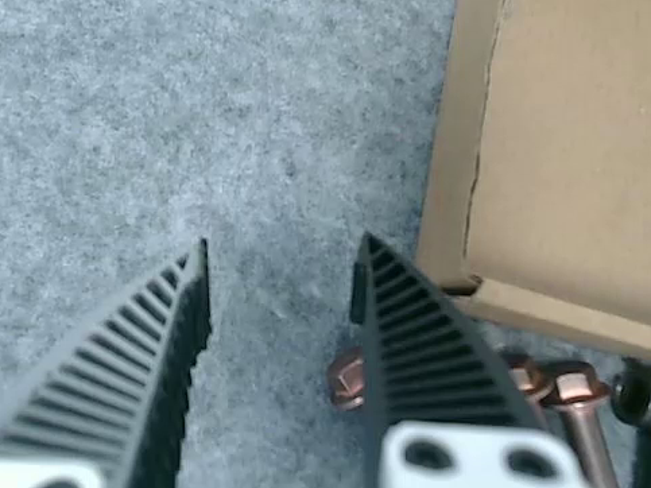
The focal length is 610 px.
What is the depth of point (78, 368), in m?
0.09
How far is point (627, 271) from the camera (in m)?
0.19
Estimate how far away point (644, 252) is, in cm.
19.7
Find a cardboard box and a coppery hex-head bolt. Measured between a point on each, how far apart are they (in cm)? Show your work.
Cardboard box: pixel (565, 210), depth ≈ 19.5 cm
Coppery hex-head bolt: pixel (347, 371), depth ≈ 16.1 cm
Gap across the image ≈ 8.5 cm
Depth gap = 19.5 - 16.1 = 3.4 cm
Straight-line distance = √(gap across the image² + depth gap²) = √(8.5² + 3.4²) = 9.2 cm
